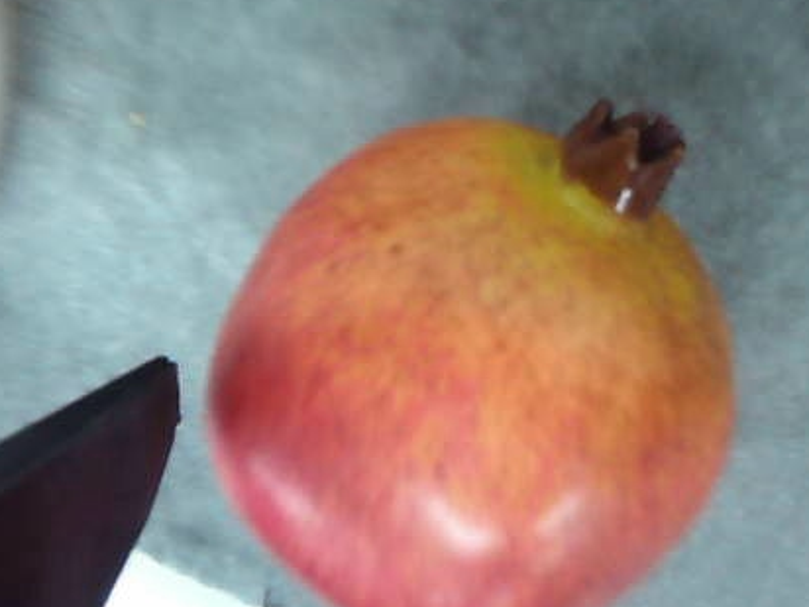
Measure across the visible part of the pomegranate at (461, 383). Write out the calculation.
Actual size ≈ 7.2 cm
Opposite edges: (210, 413), (731, 352)
Size in pixels = √((731 - 210)² + (413 - 352)²) = 525 px
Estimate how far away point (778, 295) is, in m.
0.163
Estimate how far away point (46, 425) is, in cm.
9.1
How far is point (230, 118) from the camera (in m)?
0.192
